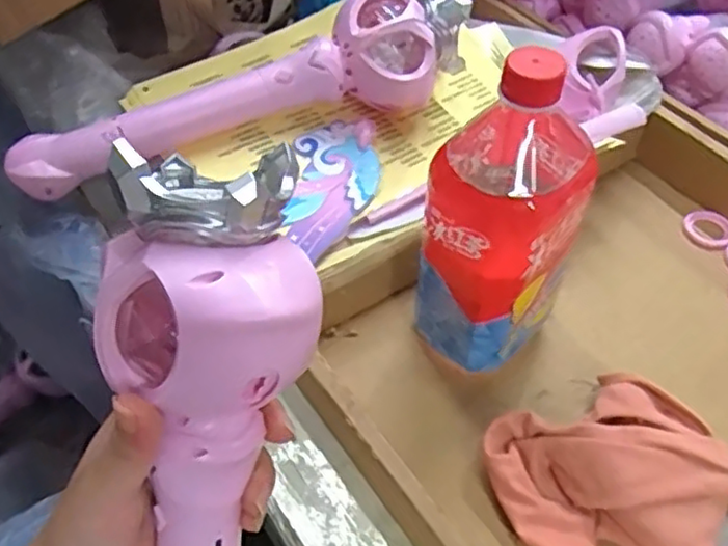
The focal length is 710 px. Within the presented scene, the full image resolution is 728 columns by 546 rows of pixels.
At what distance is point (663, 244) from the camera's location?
564 mm

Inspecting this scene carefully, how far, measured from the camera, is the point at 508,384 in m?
0.48

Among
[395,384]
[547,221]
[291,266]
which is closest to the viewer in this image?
[291,266]

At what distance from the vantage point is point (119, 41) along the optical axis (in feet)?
2.09

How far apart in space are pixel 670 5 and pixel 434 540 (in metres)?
0.57

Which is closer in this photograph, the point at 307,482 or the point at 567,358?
the point at 307,482

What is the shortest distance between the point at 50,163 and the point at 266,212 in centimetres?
32.7

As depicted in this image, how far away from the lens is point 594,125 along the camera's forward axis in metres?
0.56

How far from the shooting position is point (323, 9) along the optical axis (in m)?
0.65

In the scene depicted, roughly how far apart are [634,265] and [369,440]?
0.882 feet

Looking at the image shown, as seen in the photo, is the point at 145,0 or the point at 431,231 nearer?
the point at 431,231

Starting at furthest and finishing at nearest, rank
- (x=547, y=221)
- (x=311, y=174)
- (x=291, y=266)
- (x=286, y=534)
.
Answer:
1. (x=311, y=174)
2. (x=286, y=534)
3. (x=547, y=221)
4. (x=291, y=266)

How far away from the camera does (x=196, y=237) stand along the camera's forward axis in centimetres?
25.9

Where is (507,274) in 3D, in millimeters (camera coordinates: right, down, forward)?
(81, 1, 406)

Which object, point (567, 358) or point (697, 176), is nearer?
point (567, 358)

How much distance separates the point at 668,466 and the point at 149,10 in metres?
0.54

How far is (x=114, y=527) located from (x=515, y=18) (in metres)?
0.58

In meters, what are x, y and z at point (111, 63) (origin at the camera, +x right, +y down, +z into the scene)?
(-0.218, -0.181, 0.602)

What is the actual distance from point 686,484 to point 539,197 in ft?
0.61

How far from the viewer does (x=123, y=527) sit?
0.947ft

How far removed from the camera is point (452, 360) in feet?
1.60

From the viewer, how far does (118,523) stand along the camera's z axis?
287mm

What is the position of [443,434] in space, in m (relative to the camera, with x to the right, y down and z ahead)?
(0.051, 0.103, 0.456)
